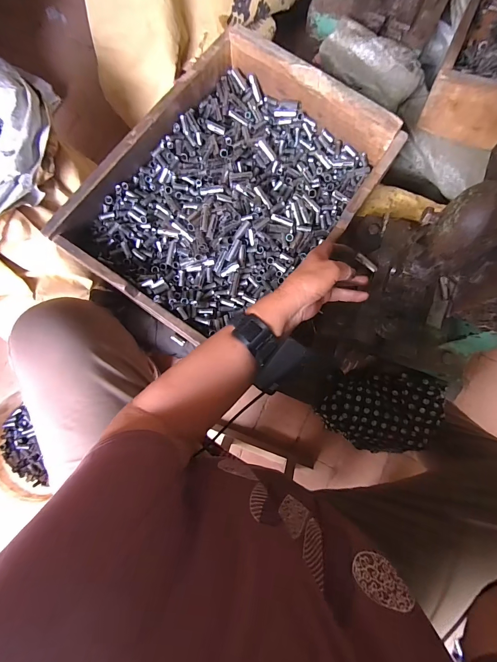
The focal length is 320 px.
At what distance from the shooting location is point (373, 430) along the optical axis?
1.661 feet

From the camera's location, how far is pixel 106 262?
0.50 meters

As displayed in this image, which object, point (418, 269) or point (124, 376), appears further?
point (124, 376)

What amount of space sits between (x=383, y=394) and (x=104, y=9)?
0.89m

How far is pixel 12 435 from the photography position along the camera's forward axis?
2.212 ft

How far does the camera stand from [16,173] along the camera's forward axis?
1.629ft

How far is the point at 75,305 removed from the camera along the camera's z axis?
45.4 centimetres

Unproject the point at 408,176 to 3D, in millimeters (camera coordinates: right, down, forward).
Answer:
(335, -324, 677)

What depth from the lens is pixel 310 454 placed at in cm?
83.3

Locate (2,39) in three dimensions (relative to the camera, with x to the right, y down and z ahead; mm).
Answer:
(-895, -1061, 1172)

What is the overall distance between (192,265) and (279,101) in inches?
12.77

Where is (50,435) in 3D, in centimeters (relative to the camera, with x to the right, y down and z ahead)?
(-25.2, 13.4, 41.1)

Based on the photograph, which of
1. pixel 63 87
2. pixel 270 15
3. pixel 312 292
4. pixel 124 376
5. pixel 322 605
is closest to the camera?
pixel 322 605

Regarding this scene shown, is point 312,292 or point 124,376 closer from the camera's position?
point 312,292

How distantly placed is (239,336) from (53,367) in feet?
0.82

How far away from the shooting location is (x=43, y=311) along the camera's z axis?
0.44m

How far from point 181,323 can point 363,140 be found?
1.358 ft

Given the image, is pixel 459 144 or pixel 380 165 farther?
pixel 459 144

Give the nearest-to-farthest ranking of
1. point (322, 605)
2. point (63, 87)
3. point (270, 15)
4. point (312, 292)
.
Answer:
point (322, 605), point (312, 292), point (270, 15), point (63, 87)

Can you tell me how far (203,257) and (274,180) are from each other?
179 millimetres

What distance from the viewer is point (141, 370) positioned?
508 millimetres

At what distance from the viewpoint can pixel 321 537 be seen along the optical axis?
0.32 meters

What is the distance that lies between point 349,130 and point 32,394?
0.61 m
